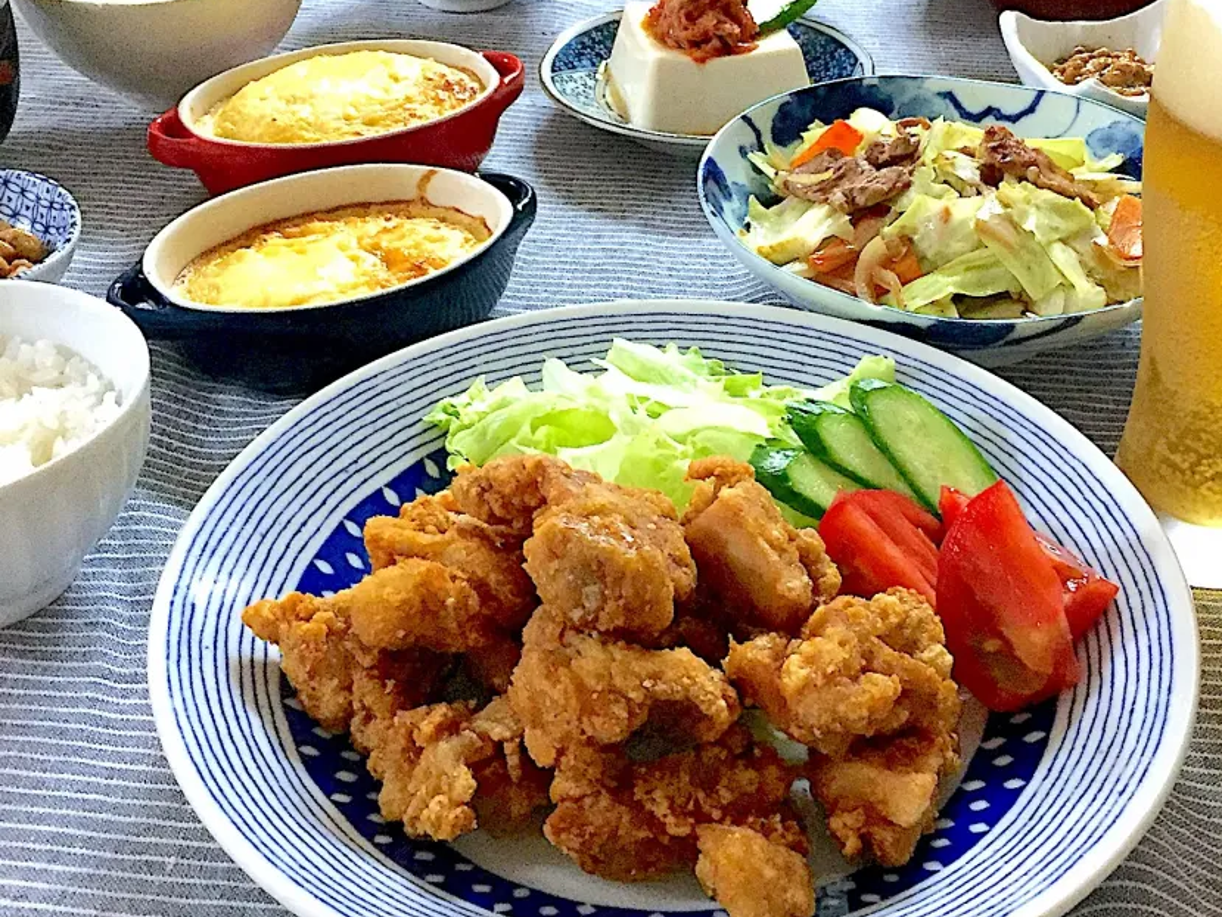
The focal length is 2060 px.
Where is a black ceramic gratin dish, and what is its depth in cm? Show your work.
Location: (332, 325)
Edges: (149, 339), (509, 274)
Apparent size = √((509 − 149)² + (339 − 274)²) = 366 px
Real size ≈ 11.5 cm
Depth = focal length × real size ÷ apparent size = 2060 × 11.5 ÷ 366 = 64.7 cm
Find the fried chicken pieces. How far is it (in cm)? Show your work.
Location: (627, 678)
Edges: (249, 608), (957, 755)
Apparent size = √((957 − 249)² + (755 − 608)²) = 723 px
Real size ≈ 18.1 cm
Depth = focal length × real size ÷ apparent size = 2060 × 18.1 ÷ 723 = 51.6 cm
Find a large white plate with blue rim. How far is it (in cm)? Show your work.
Location: (540, 898)
Edges: (149, 677), (1181, 751)
Apparent size = √((1181 − 149)² + (751 − 677)²) = 1035 px
Real size ≈ 25.8 cm
Depth = focal length × real size ÷ apparent size = 2060 × 25.8 ÷ 1035 = 51.4 cm
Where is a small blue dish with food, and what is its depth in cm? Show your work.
Location: (938, 208)
Edges: (699, 173), (1137, 239)
Apparent size = √((1137 − 699)² + (239 − 173)²) = 443 px
Real size ≈ 15.4 cm
Depth = focal length × real size ÷ apparent size = 2060 × 15.4 ÷ 443 = 71.6 cm
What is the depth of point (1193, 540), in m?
0.606
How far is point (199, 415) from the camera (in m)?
0.662
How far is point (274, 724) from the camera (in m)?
0.529
